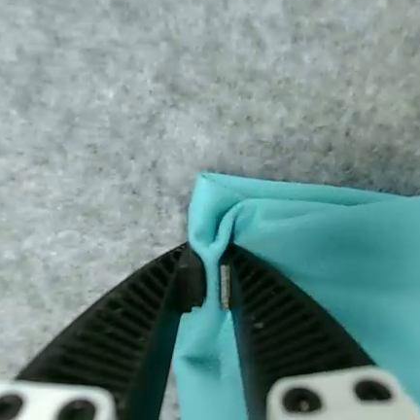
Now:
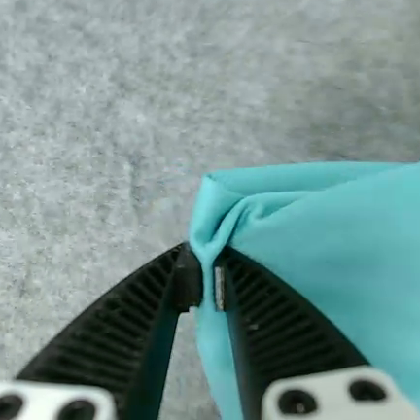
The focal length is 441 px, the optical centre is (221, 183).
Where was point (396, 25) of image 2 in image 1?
out of view
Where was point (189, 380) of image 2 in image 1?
out of view
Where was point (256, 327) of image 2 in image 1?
on the gripper
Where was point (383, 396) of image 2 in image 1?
on the gripper
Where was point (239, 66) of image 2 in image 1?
out of view
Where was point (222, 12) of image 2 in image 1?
out of view
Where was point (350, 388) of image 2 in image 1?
on the gripper
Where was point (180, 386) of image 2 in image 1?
out of view
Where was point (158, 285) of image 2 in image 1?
on the gripper
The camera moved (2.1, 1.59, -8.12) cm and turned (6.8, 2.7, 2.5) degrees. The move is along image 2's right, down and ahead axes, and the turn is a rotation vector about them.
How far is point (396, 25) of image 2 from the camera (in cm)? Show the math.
In image 1: out of view, so can't triangulate
Estimated depth ≈ 18.9 cm
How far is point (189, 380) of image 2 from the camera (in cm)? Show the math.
In image 1: out of view, so can't triangulate
Estimated depth ≈ 22.6 cm
